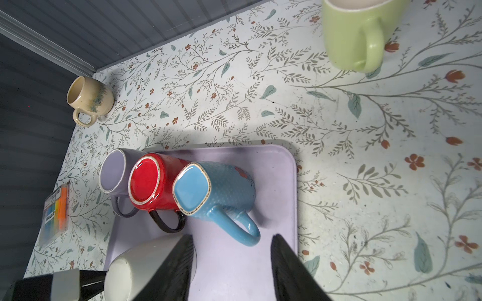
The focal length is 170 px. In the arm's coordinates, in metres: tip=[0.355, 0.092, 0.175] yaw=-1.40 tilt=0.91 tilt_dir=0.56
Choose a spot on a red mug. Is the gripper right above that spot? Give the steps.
Red mug: pixel (156, 169)
Where the gripper would land: (282, 225)
Offset right in the image: about -0.159 m
Offset up in the image: about 0.072 m
Image right, in the arm's axes = (cos(yaw), sin(yaw)) = (cos(-1.40), sin(-1.40)) = (0.170, -0.985)
Image up, in the arm's axes = (-sin(yaw), cos(yaw)) = (0.985, 0.170)
Move = offset right * image right + offset up * image up = -0.159 * (0.170, -0.985) + 0.072 * (0.985, 0.170) = (0.044, 0.169) m
New position = tip + move = (0.355, 0.092) + (0.044, 0.169) = (0.399, 0.261) m
Distance to move = sqrt(0.044^2 + 0.169^2) = 0.175 m
Lined up (within 0.02 m)? 0.175 >= 0.02, so no
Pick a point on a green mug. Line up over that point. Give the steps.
Green mug: pixel (360, 23)
Where the gripper would land: (282, 225)
Offset right in the image: about 0.112 m
Offset up in the image: about 0.181 m
Image right, in the arm's axes = (cos(yaw), sin(yaw)) = (cos(-1.40), sin(-1.40)) = (0.170, -0.985)
Image up, in the arm's axes = (-sin(yaw), cos(yaw)) = (0.985, 0.170)
Move = offset right * image right + offset up * image up = 0.112 * (0.170, -0.985) + 0.181 * (0.985, 0.170) = (0.197, -0.080) m
New position = tip + move = (0.355, 0.092) + (0.197, -0.080) = (0.552, 0.012) m
Distance to move = sqrt(0.197^2 + (-0.080)^2) = 0.213 m
Lined up before moving (within 0.02 m)? 0.213 >= 0.02, so no
